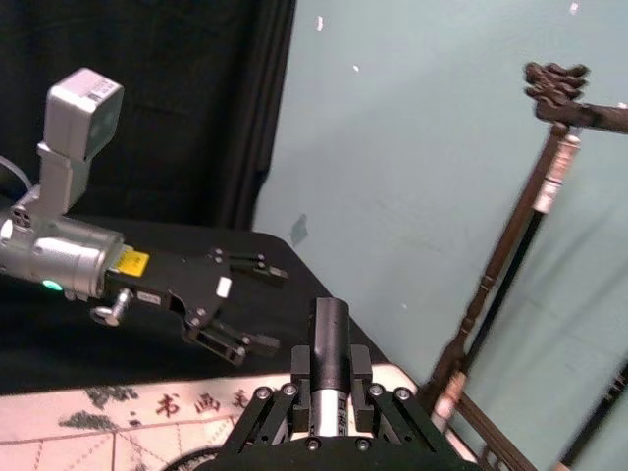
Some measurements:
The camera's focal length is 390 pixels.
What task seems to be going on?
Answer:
Possibly a calligraphy setup
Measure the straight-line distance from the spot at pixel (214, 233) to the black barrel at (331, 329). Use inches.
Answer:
25.5
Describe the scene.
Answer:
A second robot arm with a silver body and black gripper reaches in from the left, in front of a black curtain. Below is a pale sheet with printed Chinese characters and grid lines, on a black surface. A carved dark wooden rack stands at the right against a pale blue-green wall.
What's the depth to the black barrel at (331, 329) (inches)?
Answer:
6.5
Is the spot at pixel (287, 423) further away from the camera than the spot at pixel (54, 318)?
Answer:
Nope
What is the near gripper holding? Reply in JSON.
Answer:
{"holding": "black cylinder with a white lower part"}
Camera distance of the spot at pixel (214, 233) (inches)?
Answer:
30.6
